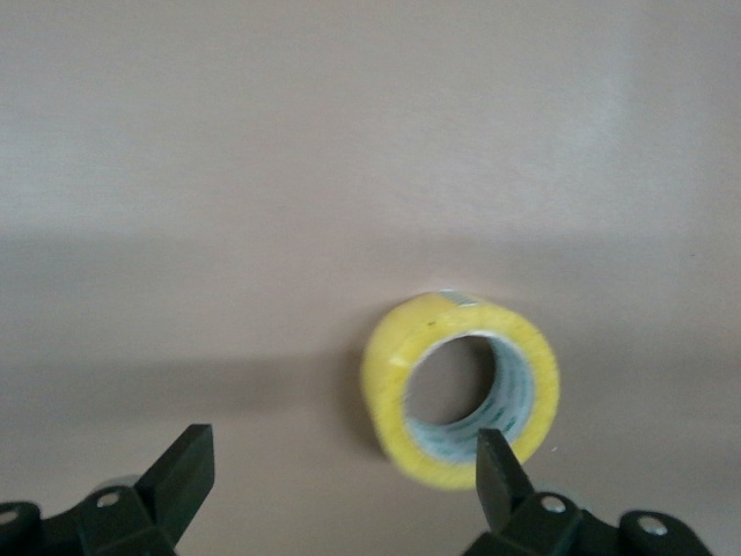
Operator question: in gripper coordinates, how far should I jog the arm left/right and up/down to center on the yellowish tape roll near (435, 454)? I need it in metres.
right by 0.045, down by 0.042

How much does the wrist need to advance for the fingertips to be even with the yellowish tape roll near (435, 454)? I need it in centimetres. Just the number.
8.5

